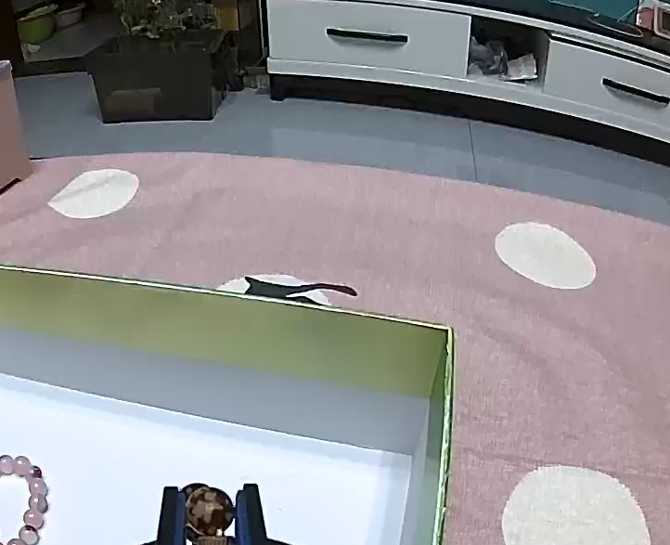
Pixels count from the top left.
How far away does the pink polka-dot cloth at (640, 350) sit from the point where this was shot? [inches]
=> 11.7 in
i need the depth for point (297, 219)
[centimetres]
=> 37.7 cm
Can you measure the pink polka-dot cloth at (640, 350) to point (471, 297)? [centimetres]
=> 10.8 cm
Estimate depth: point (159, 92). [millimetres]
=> 1593 mm
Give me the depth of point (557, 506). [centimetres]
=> 21.7 cm
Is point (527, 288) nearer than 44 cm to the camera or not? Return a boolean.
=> true
